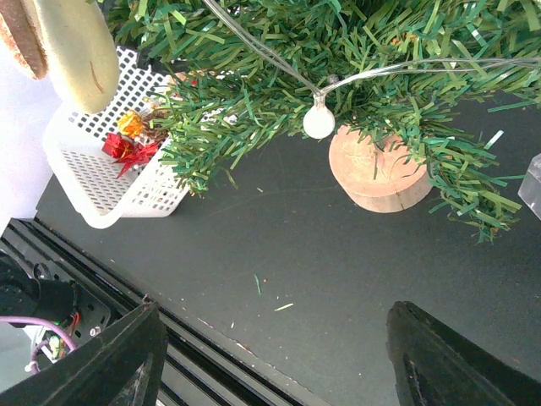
Input: What's the distance from my viewpoint to the basket? (in meters)
Output: ~0.452 m
Input: depth of the beige ornament at column 72, row 42
(in meters)
Output: ~0.114 m
Input: Can the camera see the tree right now?
Output: Yep
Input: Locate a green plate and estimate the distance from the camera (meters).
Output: No green plate in view
